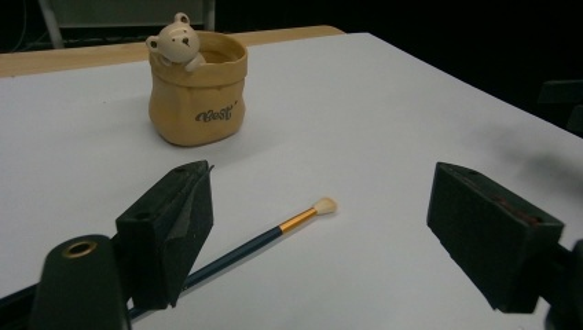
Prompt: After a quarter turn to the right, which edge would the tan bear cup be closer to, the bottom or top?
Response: Top

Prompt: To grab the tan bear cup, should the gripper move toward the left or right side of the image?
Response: Left

